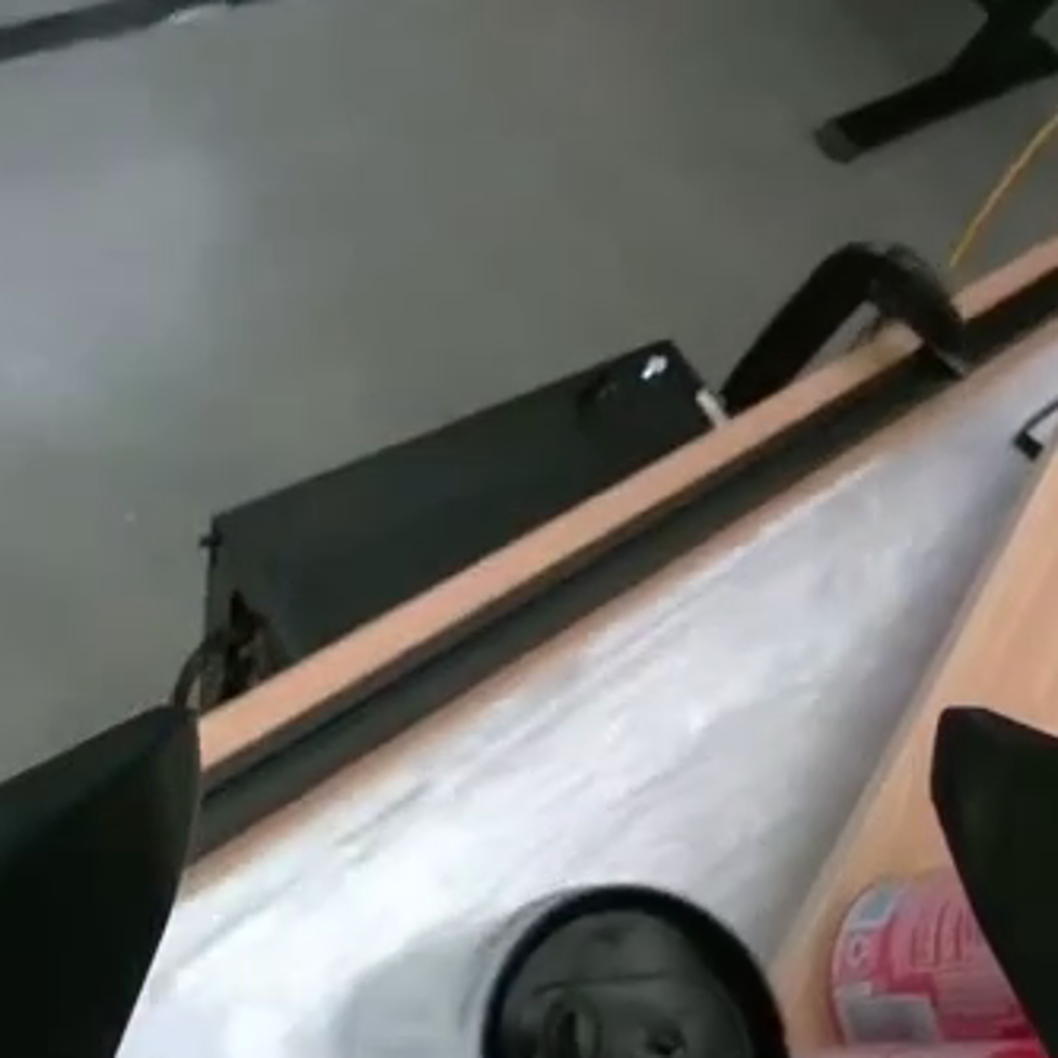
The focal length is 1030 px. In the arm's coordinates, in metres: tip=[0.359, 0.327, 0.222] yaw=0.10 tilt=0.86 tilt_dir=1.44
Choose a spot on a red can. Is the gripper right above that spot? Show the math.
Red can: at (916, 983)
Spot straight below the gripper: (309, 977)
Offset right in the picture ≈ 0.137 m
Offset up in the picture ≈ -0.008 m
Picture right, in the arm's axes = (cos(yaw), sin(yaw)) = (cos(0.10), sin(0.10)) = (0.995, 0.100)
Picture up, in the arm's axes = (-sin(yaw), cos(yaw)) = (-0.100, 0.995)
Move = offset right × picture right + offset up × picture up = 0.137 × (0.995, 0.100) + (-0.008) × (-0.100, 0.995) = (0.137, 0.006) m
Goal = tip + move = (0.359, 0.327) + (0.137, 0.006) = (0.496, 0.333) m
Length of the move = √(0.137² + 0.006²) = 0.137 m
Lined up (within 0.02 m)? 0.137 ≥ 0.02, so no
